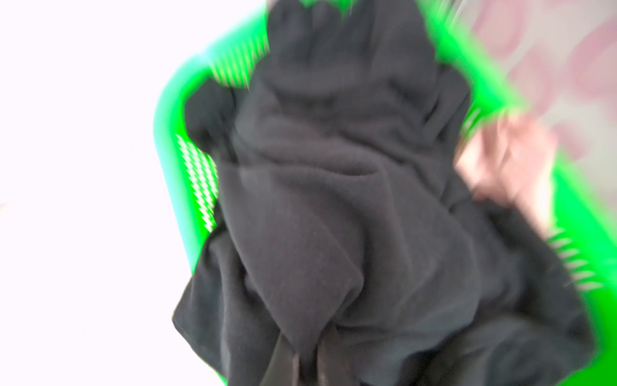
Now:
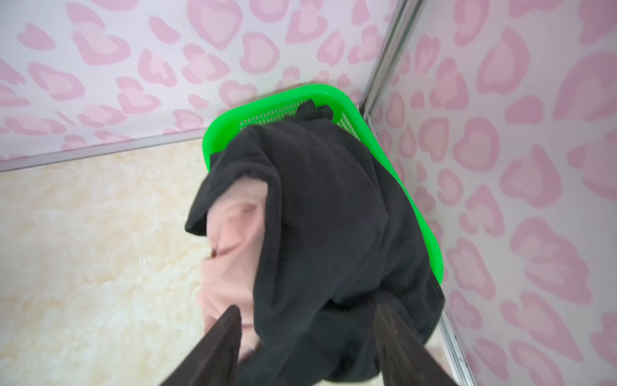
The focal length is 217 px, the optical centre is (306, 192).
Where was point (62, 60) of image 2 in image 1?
out of view
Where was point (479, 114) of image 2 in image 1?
out of view
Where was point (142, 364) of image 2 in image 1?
out of view
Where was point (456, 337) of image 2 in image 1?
out of view
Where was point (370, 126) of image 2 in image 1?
hidden
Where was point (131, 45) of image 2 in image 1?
out of view
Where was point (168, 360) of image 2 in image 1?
out of view
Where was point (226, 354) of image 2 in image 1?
on the gripper
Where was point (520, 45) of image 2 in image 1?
out of view
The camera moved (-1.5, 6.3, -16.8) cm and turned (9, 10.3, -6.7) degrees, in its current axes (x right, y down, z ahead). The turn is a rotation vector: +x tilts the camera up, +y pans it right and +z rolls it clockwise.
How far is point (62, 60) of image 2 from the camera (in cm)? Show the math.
Same point in image 1: out of view, so can't triangulate
Depth ≈ 30.8 cm
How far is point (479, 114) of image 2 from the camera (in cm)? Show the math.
Same point in image 1: out of view, so can't triangulate
Depth ≈ 29.3 cm
